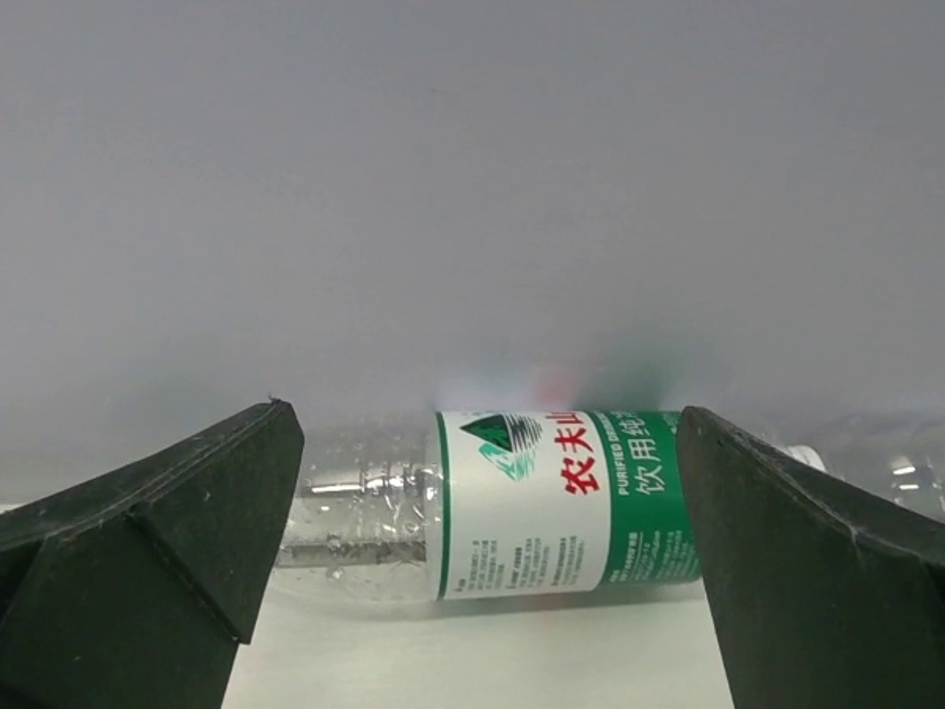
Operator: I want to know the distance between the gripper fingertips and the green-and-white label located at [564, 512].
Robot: 81 millimetres
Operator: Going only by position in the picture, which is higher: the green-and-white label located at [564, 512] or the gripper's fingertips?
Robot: the gripper's fingertips
